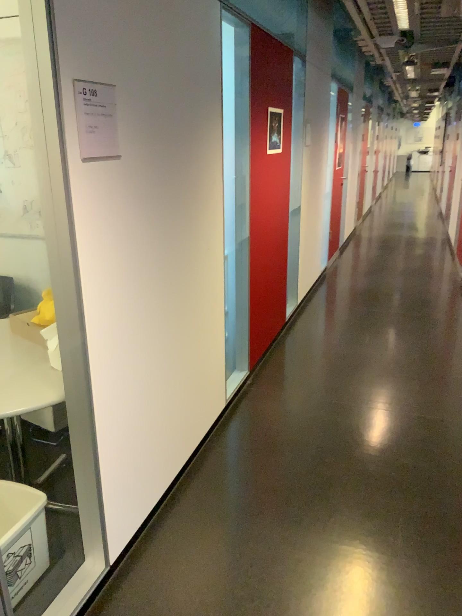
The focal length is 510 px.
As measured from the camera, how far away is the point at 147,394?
200 cm

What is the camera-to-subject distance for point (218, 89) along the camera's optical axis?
255 centimetres

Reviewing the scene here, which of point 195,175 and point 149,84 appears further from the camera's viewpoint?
point 195,175

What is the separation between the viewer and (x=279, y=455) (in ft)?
8.62

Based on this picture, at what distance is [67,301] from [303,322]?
3.18 metres

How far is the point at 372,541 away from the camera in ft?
6.72

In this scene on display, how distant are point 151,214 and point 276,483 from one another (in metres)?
1.38

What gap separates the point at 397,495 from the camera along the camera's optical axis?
7.59 ft

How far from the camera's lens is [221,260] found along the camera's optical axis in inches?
116

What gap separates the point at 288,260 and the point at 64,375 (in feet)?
9.36

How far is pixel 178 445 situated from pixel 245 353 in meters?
1.12

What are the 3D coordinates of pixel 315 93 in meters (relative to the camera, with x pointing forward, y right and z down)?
(4.88, 0.81, -1.98)

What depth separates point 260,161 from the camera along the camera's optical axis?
3.30 metres

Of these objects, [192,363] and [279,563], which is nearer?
[279,563]

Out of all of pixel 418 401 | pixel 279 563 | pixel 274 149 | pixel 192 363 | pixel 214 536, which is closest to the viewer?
pixel 279 563

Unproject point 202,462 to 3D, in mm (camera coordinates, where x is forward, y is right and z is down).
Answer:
(2592, -141, 814)

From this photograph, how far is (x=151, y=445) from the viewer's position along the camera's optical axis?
6.81ft

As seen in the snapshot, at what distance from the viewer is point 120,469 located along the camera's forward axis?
1.88m

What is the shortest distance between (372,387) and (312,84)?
3.01 m

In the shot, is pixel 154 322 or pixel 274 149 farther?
pixel 274 149

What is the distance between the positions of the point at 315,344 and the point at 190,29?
2.56 metres

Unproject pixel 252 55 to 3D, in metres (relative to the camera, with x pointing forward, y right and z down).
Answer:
(3.05, 0.13, -1.47)

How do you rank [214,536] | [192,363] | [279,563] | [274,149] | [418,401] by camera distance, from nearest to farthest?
[279,563] < [214,536] < [192,363] < [418,401] < [274,149]
